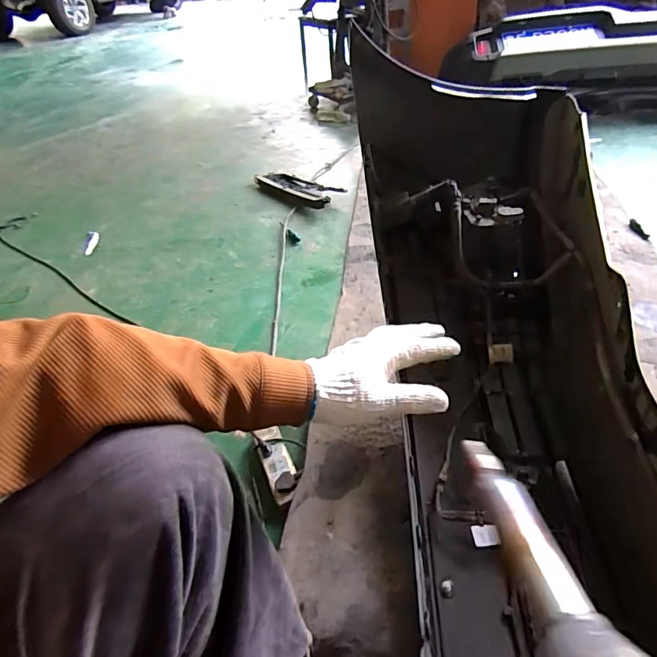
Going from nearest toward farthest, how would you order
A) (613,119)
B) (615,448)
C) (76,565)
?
(76,565) < (615,448) < (613,119)

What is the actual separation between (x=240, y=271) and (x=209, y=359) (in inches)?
43.73

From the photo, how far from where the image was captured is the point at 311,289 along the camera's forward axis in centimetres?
138.3

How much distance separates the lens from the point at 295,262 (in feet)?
4.99

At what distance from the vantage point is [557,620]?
285 millimetres

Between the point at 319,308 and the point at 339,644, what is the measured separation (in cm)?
78.6

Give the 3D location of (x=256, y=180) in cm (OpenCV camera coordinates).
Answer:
(-33.1, -69.3, 196.4)

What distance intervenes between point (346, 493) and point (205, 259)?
39.58 inches

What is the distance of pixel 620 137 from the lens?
2003mm

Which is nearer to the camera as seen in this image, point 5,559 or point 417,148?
point 5,559

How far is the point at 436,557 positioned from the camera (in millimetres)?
784

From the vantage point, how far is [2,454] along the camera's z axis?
327 millimetres

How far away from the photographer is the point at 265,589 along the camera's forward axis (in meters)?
0.50

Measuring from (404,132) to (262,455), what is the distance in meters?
0.77

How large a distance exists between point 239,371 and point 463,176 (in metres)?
0.76

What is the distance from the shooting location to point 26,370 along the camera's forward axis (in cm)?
32.7

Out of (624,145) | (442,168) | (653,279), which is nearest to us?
(442,168)

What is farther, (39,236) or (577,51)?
(577,51)

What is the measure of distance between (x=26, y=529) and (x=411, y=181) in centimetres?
91.5

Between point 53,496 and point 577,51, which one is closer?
point 53,496

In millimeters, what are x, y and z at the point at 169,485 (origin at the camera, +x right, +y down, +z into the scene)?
(-116, 110, 351)

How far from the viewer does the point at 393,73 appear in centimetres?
95.8

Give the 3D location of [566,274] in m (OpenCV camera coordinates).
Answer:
(0.538, -0.132, 0.994)
